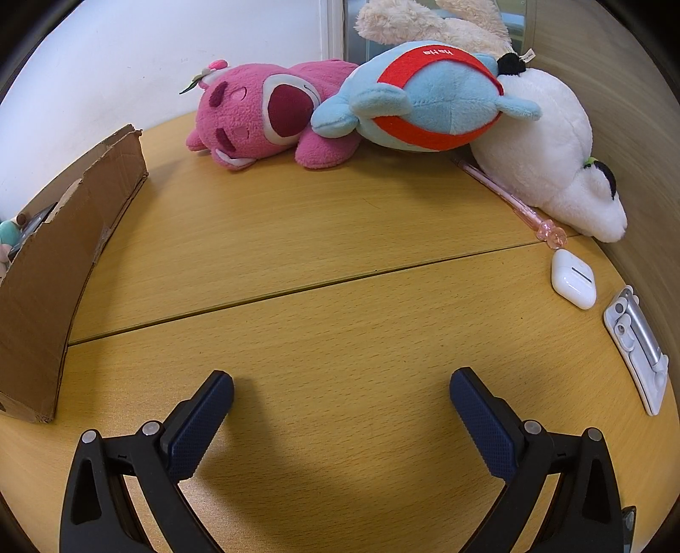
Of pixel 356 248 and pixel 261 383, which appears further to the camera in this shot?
pixel 356 248

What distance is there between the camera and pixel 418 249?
158 millimetres

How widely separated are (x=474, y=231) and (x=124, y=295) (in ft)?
0.85

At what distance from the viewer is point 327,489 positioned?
0.274 ft

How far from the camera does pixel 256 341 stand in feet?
0.41

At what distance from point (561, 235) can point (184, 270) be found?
297 mm

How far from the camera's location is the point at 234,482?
0.08m

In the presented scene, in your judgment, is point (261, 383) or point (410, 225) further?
point (410, 225)

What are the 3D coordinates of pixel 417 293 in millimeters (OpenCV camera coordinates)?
(42, -2, 139)

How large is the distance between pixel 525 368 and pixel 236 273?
0.17m

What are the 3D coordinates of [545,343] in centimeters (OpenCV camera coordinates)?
(11.9, 2.7, 11.6)

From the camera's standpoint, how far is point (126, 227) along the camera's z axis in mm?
191

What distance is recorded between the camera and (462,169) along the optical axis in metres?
0.23

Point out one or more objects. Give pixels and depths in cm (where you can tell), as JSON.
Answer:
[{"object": "white plush", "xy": [548, 152]}, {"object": "pink pen", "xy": [510, 199], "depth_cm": 18.8}, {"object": "box", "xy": [55, 255]}, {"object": "grey folding stand", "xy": [637, 340]}, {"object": "pink plush bear", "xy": [263, 114], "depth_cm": 18.1}, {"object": "cream plush", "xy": [425, 21]}]

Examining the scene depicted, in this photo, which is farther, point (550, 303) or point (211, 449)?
point (550, 303)

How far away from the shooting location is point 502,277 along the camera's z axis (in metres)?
0.14

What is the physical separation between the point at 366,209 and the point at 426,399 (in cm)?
13.5

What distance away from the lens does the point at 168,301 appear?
0.451ft
